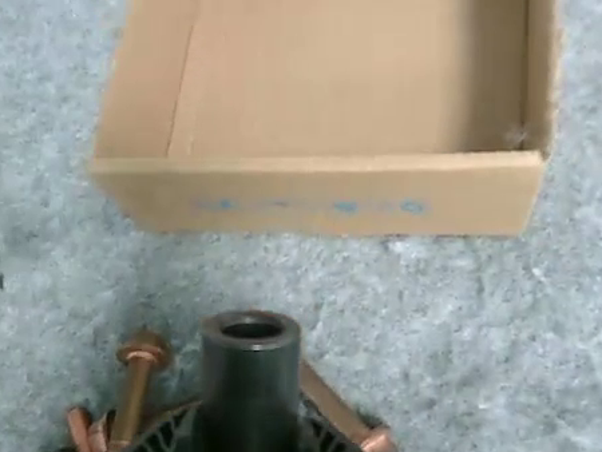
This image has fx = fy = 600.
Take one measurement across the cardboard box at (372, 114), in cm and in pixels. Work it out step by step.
Physical span ~ 15.2 cm
Opposite edges: (102, 114), (553, 114)
Span in the image = 553 - 102 = 451 px
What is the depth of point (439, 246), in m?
0.22
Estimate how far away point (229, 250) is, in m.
0.25
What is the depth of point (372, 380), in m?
0.22
